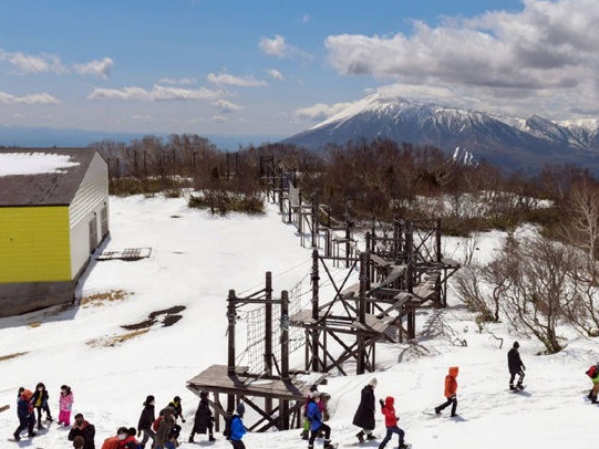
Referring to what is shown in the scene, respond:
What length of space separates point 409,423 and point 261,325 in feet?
47.4

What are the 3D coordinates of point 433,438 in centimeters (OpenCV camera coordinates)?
(297, 474, 1266)

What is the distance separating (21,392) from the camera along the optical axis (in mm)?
15730

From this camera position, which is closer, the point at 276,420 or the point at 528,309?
the point at 276,420

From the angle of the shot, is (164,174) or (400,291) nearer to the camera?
(400,291)

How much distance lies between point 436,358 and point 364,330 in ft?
8.84

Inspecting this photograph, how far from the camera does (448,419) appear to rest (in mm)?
13918

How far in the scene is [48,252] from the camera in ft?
101

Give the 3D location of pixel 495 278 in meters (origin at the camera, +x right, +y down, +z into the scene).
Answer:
(8.93, 2.45, 25.68)

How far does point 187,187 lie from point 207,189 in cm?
661

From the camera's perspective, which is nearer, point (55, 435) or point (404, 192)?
point (55, 435)

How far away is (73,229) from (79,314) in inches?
188

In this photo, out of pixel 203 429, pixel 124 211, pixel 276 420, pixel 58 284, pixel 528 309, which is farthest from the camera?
pixel 124 211

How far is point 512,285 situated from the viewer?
24852 millimetres

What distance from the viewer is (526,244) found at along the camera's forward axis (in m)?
30.2

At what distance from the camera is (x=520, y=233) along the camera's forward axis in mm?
50033

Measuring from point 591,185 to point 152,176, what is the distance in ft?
164

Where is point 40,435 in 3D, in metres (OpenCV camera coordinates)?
(-6.57, 5.41, 15.92)

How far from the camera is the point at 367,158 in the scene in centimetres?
7066

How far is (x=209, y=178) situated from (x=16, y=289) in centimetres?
2828

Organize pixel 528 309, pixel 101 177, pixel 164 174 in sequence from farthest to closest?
1. pixel 164 174
2. pixel 101 177
3. pixel 528 309

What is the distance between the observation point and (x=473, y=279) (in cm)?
2711

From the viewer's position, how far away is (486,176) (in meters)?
60.3
